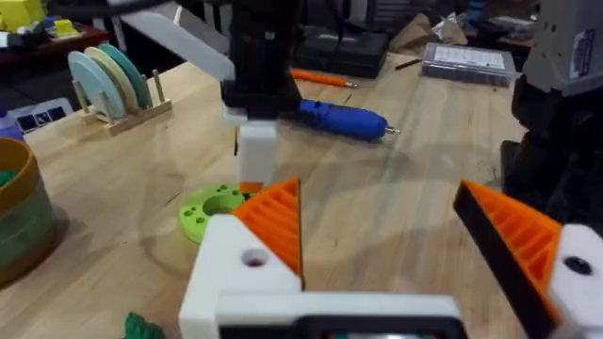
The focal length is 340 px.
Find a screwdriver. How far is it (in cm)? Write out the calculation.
Pixel: (354, 122)
Endpoints: (343, 134), (350, 108)
Size in the image = sqrt((350 - 343)**2 + (134 - 108)**2) = 27 px
Physical size ~ 4.3 cm
Depth = focal length * physical size / size in the image = 340 * 4.3 / 27 = 54.1 cm
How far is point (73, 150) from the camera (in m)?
0.521
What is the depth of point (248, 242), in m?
0.140
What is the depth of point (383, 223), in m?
0.404
